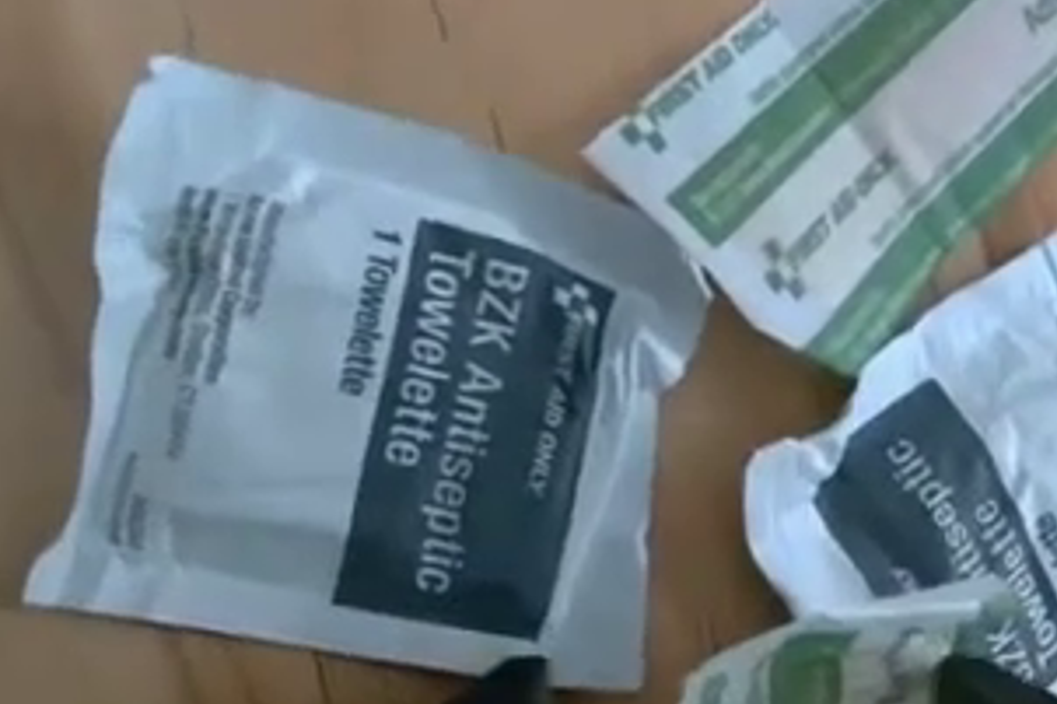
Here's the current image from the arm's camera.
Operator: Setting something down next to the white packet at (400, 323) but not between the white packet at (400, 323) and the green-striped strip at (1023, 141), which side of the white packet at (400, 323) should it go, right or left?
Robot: Left
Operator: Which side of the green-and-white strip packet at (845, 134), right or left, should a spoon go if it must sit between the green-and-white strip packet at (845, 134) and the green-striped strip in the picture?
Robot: Right
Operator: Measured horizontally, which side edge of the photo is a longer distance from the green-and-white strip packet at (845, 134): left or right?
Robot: Left
